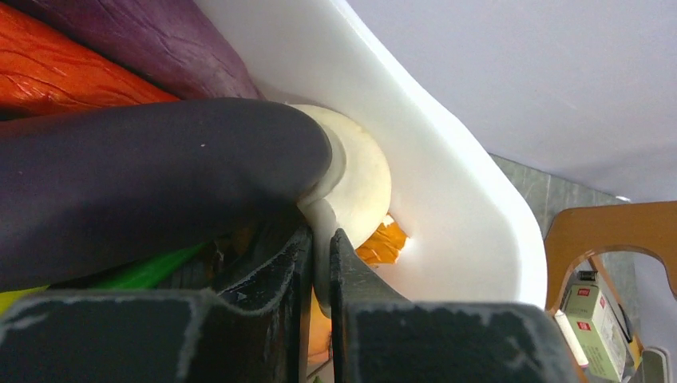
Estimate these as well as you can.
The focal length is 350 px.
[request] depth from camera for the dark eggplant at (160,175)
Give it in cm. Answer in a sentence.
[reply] It's 9.0 cm away.
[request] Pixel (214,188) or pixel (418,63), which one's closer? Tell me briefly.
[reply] Pixel (214,188), by the look of it.
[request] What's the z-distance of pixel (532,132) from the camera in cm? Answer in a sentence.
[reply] That's 37.5 cm.
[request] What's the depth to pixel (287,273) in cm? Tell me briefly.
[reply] About 9.3 cm.
